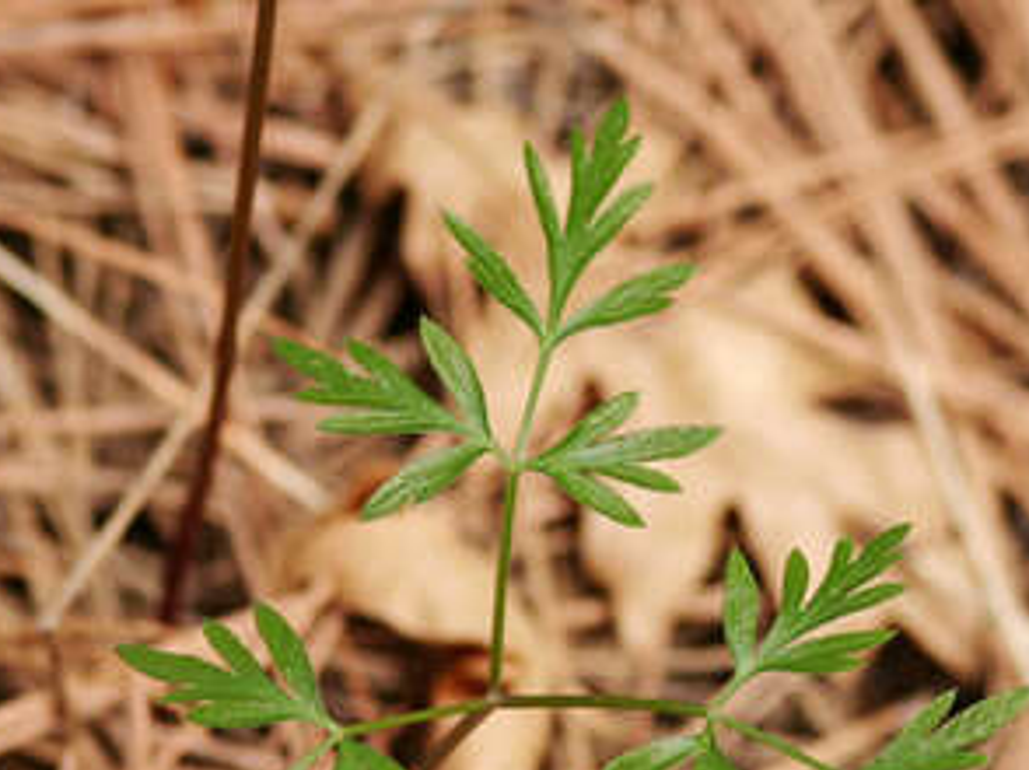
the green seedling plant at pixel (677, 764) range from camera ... 273 mm
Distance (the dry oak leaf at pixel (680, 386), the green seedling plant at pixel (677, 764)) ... 143 mm
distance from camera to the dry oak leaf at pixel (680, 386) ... 405 mm
